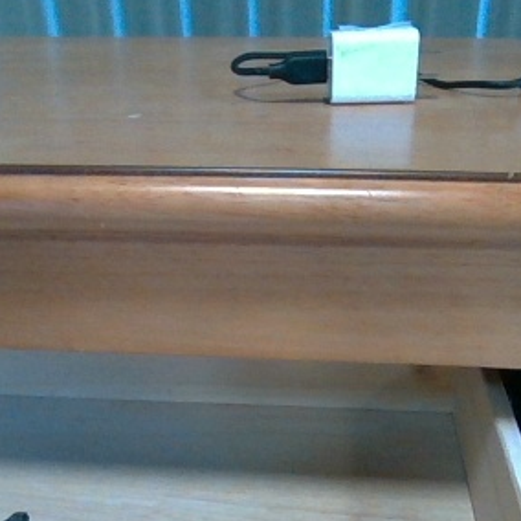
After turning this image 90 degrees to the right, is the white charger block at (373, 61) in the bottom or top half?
bottom

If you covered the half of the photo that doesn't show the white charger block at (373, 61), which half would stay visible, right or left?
right

